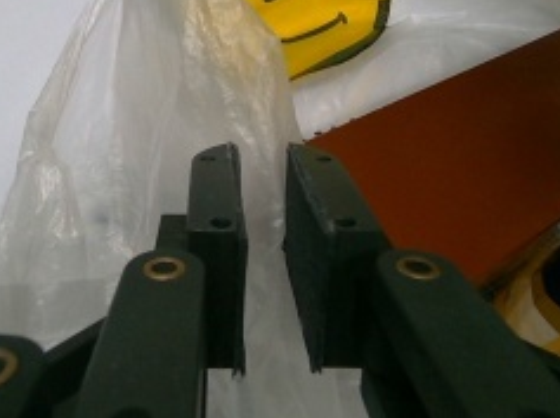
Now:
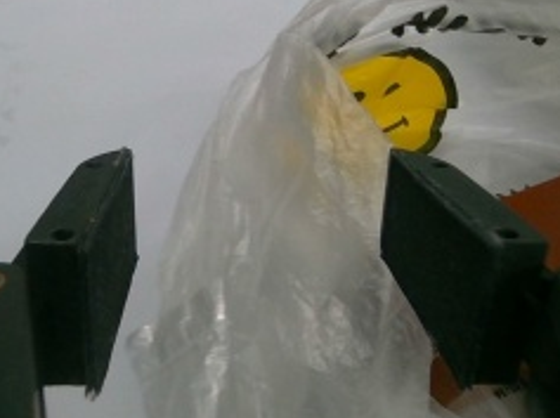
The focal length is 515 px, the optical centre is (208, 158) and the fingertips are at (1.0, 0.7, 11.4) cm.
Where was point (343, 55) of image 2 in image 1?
out of view
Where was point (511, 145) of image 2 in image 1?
[466, 29]
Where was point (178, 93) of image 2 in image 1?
[70, 0]
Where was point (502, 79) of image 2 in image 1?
out of view
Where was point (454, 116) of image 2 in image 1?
[400, 6]
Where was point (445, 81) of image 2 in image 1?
out of view
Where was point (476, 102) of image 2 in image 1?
out of view
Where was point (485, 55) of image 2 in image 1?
out of view
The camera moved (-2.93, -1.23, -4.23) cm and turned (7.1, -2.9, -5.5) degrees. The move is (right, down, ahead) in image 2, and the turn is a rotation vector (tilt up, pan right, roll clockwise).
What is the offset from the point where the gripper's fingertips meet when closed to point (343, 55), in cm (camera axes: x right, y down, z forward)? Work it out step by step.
Same point in image 1: out of view, so can't triangulate
Depth ≈ 23.0 cm
Right of the camera = (x − centre x) × depth / focal length = (343 − 208) × 23.0 / 515 = 6.0 cm
Down from the camera = (y − centre y) × depth / focal length = (55 − 158) × 23.0 / 515 = -4.6 cm
From the fingertips = (right, down, depth) − fingertips = (6.0, -4.6, 23.0) − (1.0, 0.7, 11.4) = (5.0, -5.3, 11.6) cm
Is that point where the fingertips would close? no
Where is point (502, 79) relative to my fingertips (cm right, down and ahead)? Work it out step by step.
Same point in image 1: out of view, so can't triangulate
Depth ≈ 26.0 cm
Right of the camera ≈ 15.0 cm
Down from the camera ≈ -4.1 cm
From the fingertips = (right, down, depth) − fingertips = (15.0, -4.1, 26.0) − (1.0, 0.7, 11.4) = (14.0, -4.8, 14.6) cm
Is that point where the fingertips would close? no
